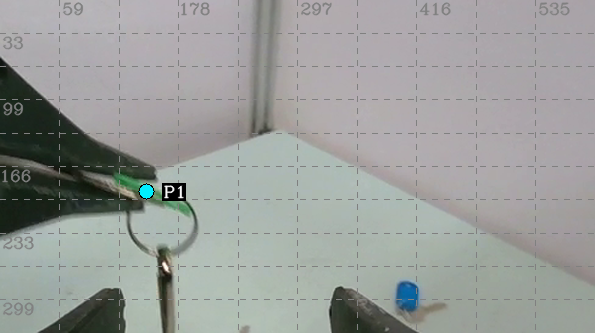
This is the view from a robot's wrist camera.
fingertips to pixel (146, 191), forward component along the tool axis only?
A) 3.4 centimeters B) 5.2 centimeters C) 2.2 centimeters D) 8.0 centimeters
C
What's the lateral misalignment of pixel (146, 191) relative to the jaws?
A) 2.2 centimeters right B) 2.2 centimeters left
B
